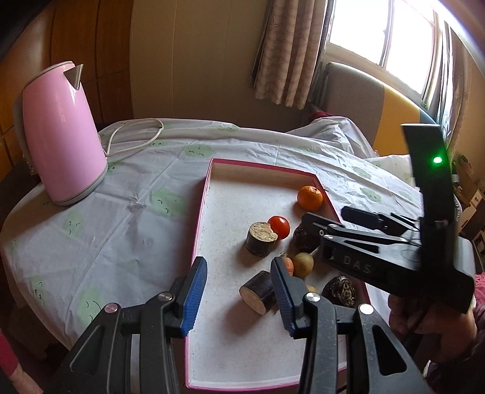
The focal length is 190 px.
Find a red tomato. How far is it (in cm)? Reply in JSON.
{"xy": [278, 223], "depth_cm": 22.2}
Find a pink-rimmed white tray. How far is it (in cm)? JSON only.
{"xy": [236, 349], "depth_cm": 13.6}
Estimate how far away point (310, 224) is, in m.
0.178
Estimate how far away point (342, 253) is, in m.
0.107
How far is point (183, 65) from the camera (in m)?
0.999
